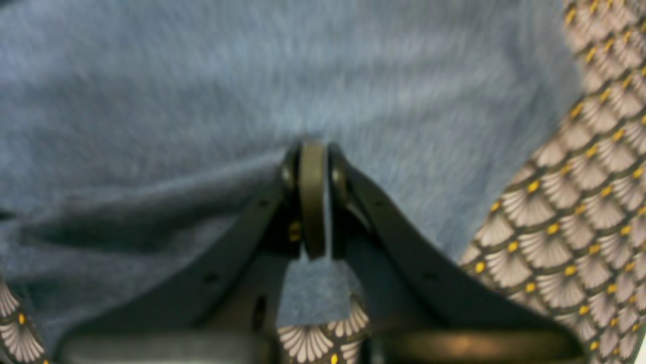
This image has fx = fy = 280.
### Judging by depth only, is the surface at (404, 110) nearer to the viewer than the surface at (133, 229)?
Nope

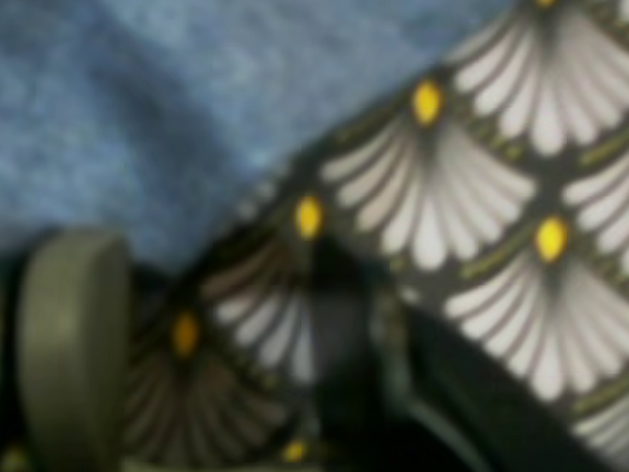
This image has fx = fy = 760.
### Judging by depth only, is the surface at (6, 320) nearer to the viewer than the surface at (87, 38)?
Yep

